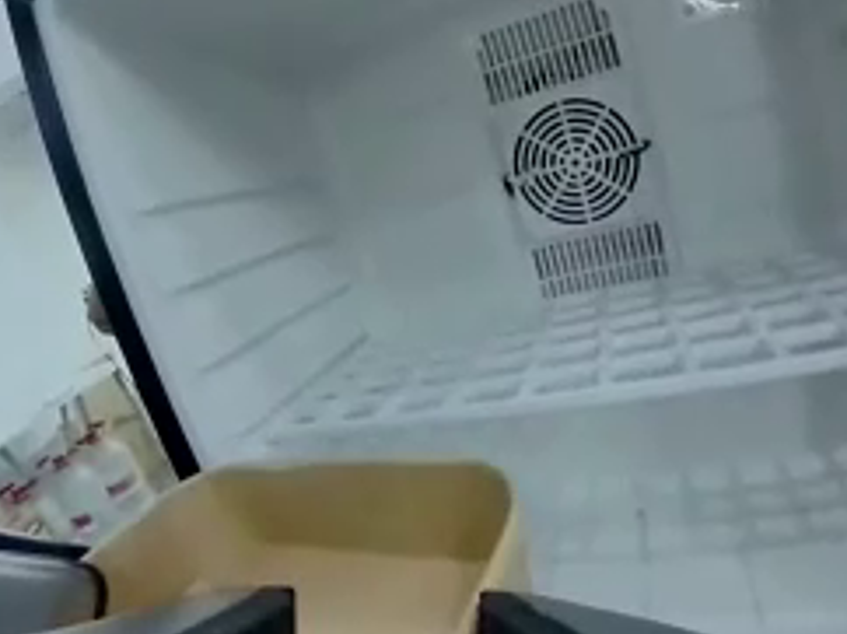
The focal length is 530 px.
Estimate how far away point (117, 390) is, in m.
2.471
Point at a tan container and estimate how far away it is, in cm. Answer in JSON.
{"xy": [390, 551], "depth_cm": 17.6}
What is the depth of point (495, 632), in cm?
9.7
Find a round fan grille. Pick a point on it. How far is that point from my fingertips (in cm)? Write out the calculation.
Where the fingertips would meet: at (352, 585), depth ~ 10.7 cm
Round fan grille: at (575, 159), depth ~ 31.6 cm
Forward = object depth - fingertip depth = 31.6 - 10.7 = 20.9 cm
Right of the fingertips ~ 12.7 cm
Down from the fingertips ~ -16.4 cm
Straight-line distance = sqrt(forward**2 + right**2 + down**2) = sqrt(20.9**2 + 12.7**2 + (-16.4)**2) = 29.4 cm
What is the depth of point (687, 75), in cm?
28.3
